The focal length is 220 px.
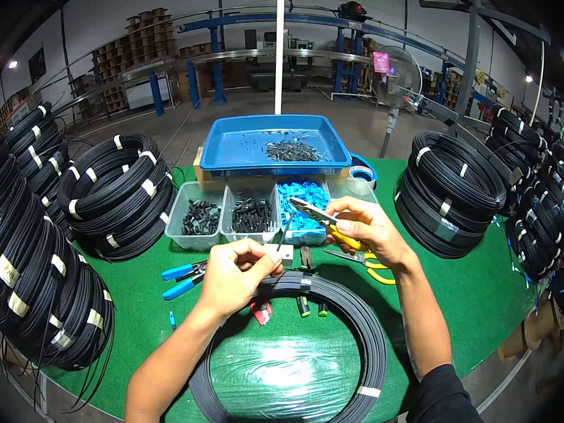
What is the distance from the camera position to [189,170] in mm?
652

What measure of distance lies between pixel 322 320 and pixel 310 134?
0.52 meters

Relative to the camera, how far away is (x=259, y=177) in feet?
1.72

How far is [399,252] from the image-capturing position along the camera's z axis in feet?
0.81

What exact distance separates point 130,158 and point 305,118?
0.56m

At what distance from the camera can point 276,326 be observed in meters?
0.35

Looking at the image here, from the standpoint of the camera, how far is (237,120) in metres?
0.63

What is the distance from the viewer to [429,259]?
436mm

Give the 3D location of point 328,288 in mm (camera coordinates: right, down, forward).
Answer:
(80, 130, 349)

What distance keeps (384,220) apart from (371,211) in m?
0.02

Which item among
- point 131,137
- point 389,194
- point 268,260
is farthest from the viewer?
point 389,194

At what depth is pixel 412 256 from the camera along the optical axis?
0.25 metres

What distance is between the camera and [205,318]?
218 millimetres

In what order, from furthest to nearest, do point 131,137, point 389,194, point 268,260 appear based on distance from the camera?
point 389,194 > point 131,137 > point 268,260

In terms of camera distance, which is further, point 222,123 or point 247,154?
point 222,123

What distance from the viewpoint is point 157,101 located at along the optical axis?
115.65 inches

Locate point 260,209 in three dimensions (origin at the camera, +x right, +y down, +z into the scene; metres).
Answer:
(-0.052, -0.004, 0.517)

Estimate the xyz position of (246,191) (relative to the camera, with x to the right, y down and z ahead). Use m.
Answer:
(-0.088, -0.051, 0.544)

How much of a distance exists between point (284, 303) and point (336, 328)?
109mm

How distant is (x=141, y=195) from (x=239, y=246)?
0.28 metres

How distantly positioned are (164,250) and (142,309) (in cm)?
15.6
